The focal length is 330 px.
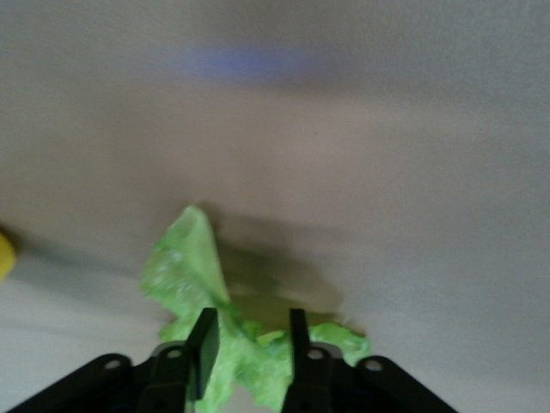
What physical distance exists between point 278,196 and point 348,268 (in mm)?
52

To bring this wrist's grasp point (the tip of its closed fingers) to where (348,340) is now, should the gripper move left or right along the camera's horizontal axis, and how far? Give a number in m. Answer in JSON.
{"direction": "right", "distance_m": 0.046}

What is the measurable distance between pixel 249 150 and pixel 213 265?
2.11 inches

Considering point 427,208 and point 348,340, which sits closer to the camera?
point 427,208

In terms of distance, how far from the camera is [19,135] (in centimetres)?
13.2

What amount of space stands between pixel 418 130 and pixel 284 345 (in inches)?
4.44

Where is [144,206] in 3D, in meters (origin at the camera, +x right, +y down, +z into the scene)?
(-0.059, 0.000, 0.148)

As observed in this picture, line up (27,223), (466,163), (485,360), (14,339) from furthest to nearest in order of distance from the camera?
(14,339), (485,360), (27,223), (466,163)

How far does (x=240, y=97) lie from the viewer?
0.369ft

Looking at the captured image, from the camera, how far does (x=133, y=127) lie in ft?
0.407

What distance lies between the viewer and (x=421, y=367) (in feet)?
0.676

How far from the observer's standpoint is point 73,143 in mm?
131

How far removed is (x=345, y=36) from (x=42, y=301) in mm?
228

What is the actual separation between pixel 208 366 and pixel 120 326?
10.4 centimetres

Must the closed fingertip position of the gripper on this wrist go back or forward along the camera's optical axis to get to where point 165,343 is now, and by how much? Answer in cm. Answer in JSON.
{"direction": "back", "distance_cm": 3.9}

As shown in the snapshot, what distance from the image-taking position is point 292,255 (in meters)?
0.156

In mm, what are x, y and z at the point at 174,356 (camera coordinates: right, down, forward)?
(-36, 52, 115)

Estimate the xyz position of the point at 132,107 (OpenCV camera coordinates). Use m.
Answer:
(-0.052, -0.036, 0.119)

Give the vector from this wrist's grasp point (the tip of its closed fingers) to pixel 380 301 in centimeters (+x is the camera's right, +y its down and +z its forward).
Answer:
(6.4, -1.2, 0.6)

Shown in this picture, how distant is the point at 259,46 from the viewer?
0.334ft

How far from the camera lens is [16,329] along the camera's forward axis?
234 millimetres

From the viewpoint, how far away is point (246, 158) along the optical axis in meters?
0.127

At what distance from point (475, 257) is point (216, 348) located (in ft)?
0.409

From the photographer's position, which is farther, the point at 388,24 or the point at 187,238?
the point at 187,238

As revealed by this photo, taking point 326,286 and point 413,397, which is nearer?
point 413,397

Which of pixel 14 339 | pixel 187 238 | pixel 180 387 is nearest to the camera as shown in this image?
pixel 180 387

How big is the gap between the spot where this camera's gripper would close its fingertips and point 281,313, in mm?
24
